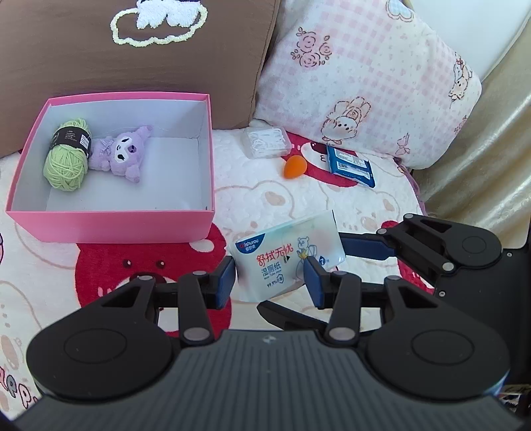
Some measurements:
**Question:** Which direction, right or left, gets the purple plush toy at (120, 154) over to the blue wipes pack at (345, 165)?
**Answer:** right

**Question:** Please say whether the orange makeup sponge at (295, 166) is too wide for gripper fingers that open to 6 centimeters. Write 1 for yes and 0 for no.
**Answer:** 0

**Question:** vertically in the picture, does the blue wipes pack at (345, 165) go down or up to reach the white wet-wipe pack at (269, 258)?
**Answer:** down

